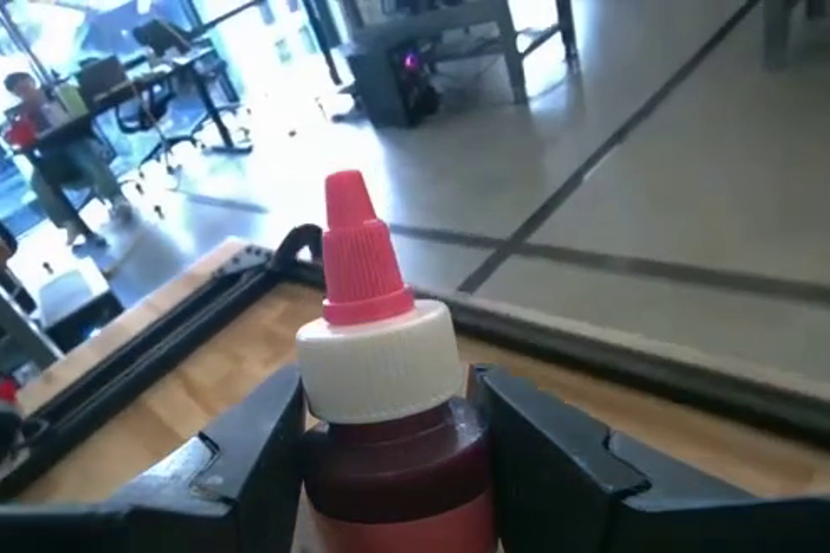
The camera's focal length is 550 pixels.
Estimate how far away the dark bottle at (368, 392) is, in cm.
9.2
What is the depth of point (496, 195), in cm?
234.1
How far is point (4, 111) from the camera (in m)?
3.411
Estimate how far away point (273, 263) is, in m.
0.569
